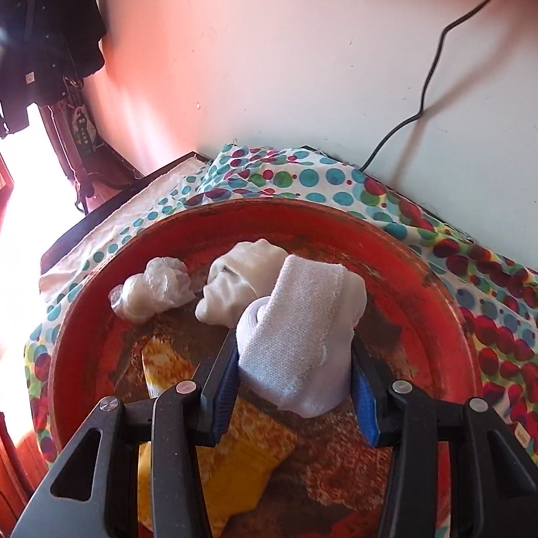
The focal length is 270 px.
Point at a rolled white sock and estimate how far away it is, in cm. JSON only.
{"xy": [294, 333], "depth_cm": 8.6}
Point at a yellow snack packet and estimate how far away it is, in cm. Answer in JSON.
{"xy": [246, 460], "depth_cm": 12.0}
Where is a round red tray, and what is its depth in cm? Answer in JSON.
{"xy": [438, 285], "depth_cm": 19.5}
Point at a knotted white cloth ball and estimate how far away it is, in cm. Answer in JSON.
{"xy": [229, 281], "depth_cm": 17.6}
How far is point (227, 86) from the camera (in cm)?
41.4
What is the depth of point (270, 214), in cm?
24.6
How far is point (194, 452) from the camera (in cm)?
5.6
